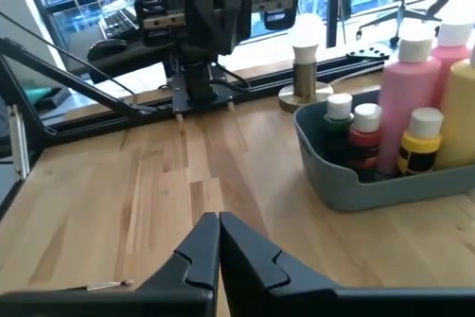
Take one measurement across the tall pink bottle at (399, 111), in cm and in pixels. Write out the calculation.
True size ≈ 15.6 cm
Edge pixels: (383, 172), (423, 29)
Size in the image = √((423 - 383)² + (172 - 29)²) = 148 px
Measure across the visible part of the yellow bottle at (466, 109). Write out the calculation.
True size ≈ 11.8 cm
Edge pixels: (461, 165), (473, 47)
Size in the image = √((473 - 461)² + (165 - 47)²) = 119 px
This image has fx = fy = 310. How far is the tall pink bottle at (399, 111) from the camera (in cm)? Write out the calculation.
Depth = focal length × true size / size in the image = 310 × 15.6 / 148 = 32.7 cm
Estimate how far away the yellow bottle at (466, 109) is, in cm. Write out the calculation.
Depth = focal length × true size / size in the image = 310 × 11.8 / 119 = 30.7 cm
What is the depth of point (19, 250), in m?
0.429
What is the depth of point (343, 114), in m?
0.361
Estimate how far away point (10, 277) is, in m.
0.392
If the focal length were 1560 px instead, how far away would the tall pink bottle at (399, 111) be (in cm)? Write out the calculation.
Depth = focal length × true size / size in the image = 1560 × 15.6 / 148 = 164.4 cm
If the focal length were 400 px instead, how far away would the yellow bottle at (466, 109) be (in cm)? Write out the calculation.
Depth = focal length × true size / size in the image = 400 × 11.8 / 119 = 39.7 cm
